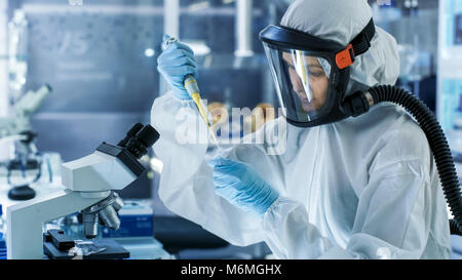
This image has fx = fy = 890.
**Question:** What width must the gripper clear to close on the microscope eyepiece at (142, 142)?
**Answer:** 0.03 meters

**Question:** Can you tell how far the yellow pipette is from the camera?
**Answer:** 1.89 meters

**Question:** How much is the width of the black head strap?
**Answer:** 0.03 meters

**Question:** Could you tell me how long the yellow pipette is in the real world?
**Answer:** 0.26 meters

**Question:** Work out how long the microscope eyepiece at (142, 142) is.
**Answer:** 0.06 meters

